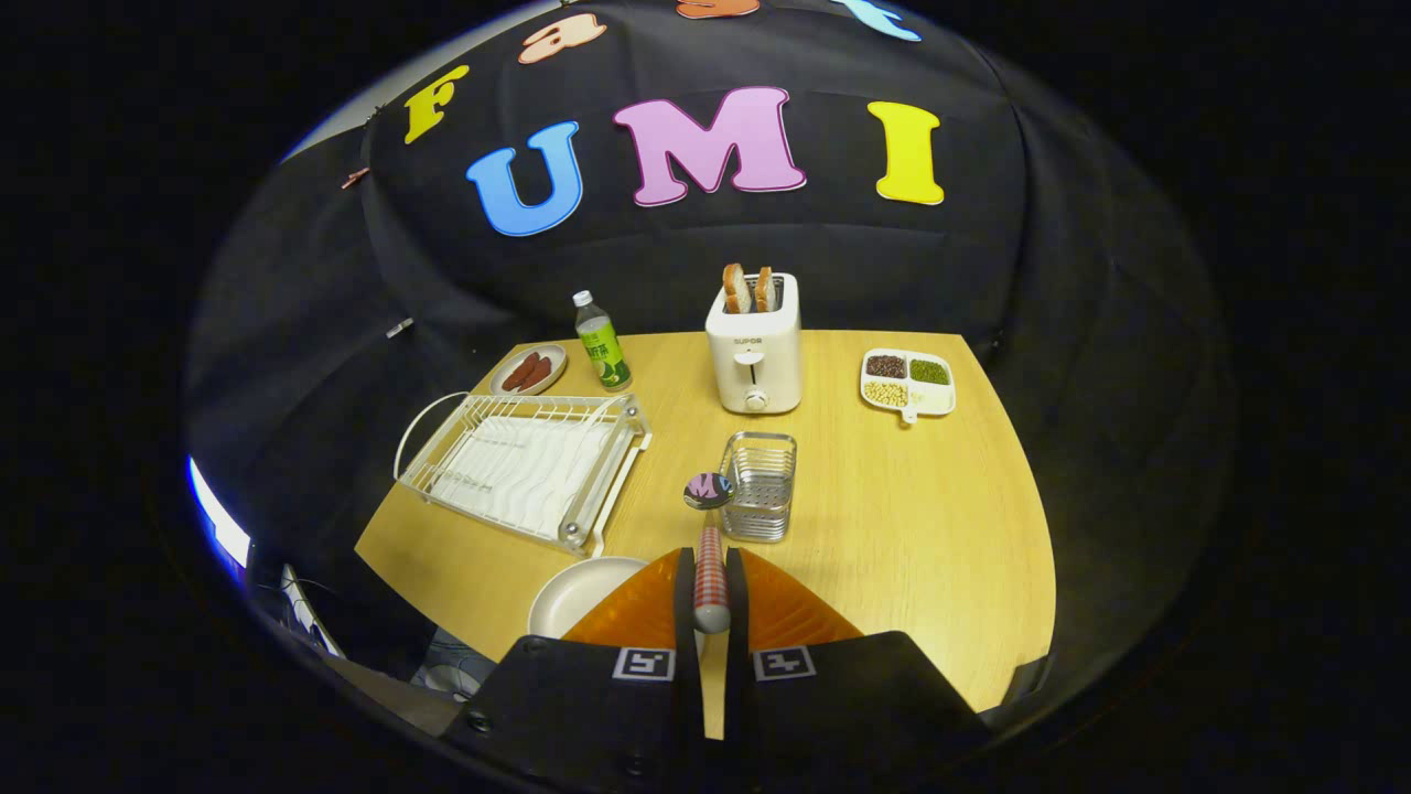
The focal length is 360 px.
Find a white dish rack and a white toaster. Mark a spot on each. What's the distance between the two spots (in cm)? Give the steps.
White dish rack: pixel (521, 464), depth ≈ 51.1 cm
White toaster: pixel (756, 340), depth ≈ 44.8 cm
Difference across the image ≈ 41.2 cm
Depth difference = 51.1 − 44.8 = 6.3 cm
Total distance = √(difference across the image² + depth difference²) = √(41.2² + 6.3²) = 41.7 cm
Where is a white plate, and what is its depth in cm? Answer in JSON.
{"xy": [551, 351], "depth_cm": 79.4}
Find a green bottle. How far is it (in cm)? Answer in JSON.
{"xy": [595, 323], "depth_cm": 56.1}
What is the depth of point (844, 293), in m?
0.727
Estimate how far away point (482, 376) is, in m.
1.048
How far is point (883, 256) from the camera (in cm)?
64.8
